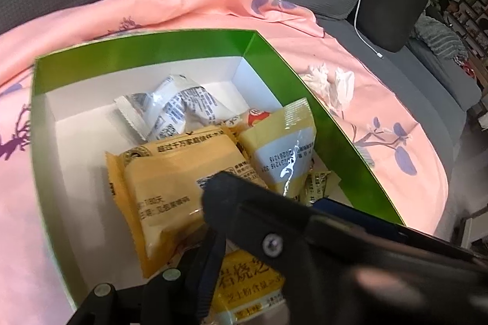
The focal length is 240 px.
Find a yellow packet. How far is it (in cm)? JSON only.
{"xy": [278, 145], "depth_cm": 14.0}
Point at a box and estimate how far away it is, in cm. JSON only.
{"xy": [78, 122], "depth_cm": 15.2}
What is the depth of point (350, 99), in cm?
31.7
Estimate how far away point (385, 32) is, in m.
0.67
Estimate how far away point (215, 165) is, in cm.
13.0
